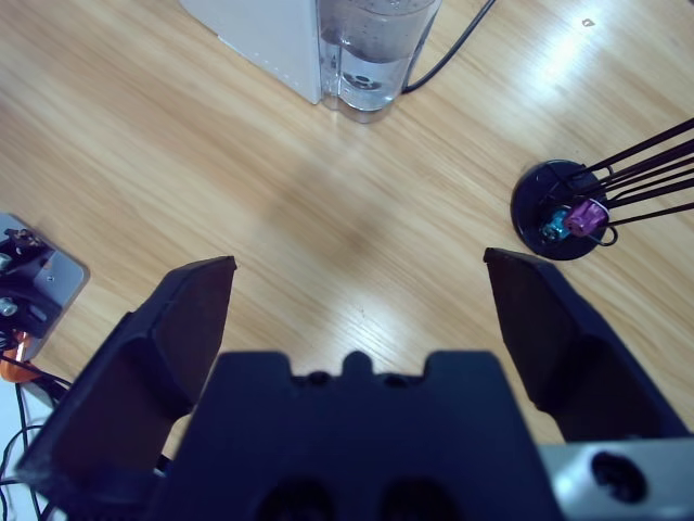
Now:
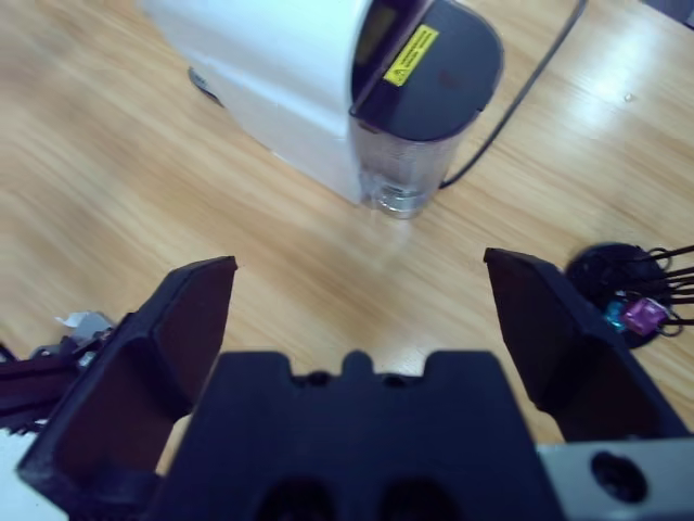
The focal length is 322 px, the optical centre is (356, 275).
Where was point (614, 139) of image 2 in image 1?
[570, 61]
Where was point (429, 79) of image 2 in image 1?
out of view
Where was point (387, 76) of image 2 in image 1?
out of view
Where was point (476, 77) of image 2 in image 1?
out of view
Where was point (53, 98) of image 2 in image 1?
out of view
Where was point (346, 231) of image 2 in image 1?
[302, 133]
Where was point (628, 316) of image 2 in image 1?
[572, 218]
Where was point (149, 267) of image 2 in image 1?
[70, 164]
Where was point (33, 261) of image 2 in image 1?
out of view
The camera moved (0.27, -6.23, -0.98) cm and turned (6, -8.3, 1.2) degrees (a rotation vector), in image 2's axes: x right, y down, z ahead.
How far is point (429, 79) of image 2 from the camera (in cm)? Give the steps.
In image 1: out of view, so can't triangulate
Depth by eye ≈ 20.3 cm
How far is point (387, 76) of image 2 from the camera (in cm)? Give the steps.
In image 1: out of view, so can't triangulate
Depth by eye ≈ 20.5 cm
